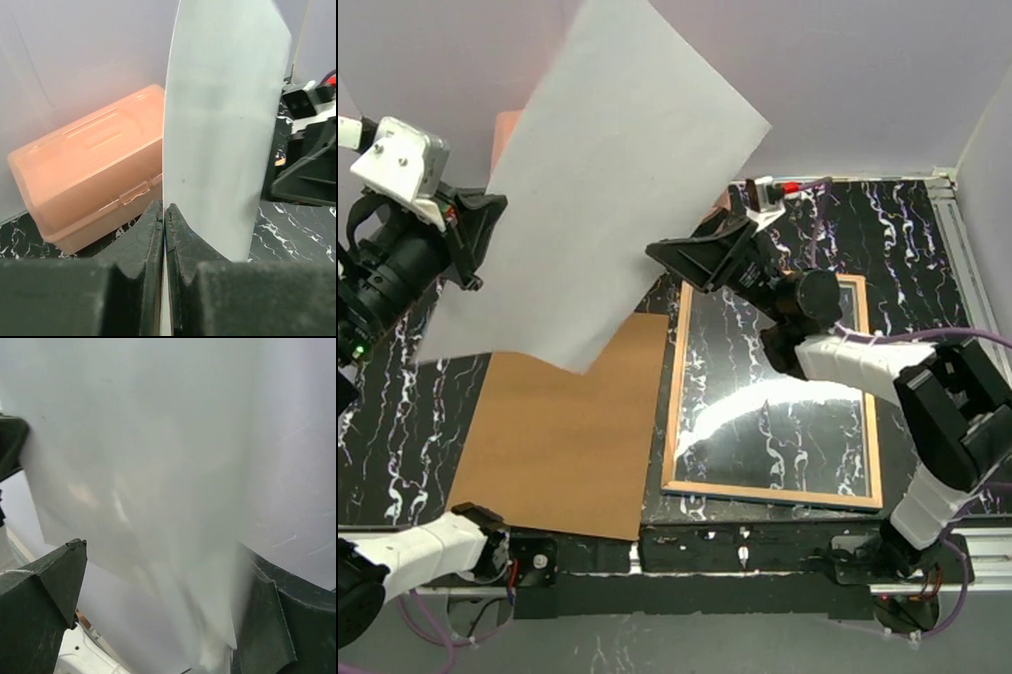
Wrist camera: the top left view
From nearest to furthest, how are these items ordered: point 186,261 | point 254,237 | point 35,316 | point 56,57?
point 35,316 < point 186,261 < point 56,57 < point 254,237

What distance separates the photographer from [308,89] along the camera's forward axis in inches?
14.49

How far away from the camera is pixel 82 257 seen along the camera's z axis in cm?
71.0

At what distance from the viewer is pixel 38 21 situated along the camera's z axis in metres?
0.587

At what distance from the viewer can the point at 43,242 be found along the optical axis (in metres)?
0.752

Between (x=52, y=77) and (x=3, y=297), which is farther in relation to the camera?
(x=52, y=77)

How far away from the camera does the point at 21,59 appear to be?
2.012 ft

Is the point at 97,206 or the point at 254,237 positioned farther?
the point at 254,237

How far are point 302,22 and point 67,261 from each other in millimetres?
1087

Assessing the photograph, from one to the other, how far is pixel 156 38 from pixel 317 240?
1.968ft

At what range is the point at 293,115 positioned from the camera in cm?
41.2

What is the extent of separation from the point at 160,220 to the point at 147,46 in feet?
2.264

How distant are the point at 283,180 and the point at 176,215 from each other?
22.4 centimetres

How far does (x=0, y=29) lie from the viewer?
22.18 inches

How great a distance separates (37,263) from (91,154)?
628 millimetres

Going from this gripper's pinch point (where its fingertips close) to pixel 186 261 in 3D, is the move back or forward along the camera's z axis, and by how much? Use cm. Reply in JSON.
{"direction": "back", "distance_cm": 7.2}

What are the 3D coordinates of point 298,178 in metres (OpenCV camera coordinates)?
(0.135, 0.011, 0.312)

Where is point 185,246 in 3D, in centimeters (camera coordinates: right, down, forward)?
(0.5, 2.3, 9.0)

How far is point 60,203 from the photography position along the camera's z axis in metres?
0.596

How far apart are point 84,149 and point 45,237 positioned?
200mm

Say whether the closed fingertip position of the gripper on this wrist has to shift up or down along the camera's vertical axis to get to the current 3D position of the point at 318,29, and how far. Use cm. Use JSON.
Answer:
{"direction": "up", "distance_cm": 42.9}

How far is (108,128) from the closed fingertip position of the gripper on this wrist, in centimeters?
56.4

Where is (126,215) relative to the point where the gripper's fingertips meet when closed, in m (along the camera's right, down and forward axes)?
(-0.098, 0.096, 0.578)

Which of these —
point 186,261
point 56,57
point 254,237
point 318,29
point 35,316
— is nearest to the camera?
point 35,316

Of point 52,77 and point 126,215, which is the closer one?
point 52,77

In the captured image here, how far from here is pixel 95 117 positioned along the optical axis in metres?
0.719

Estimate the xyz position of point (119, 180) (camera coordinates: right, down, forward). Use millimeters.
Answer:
(-103, 28, 645)
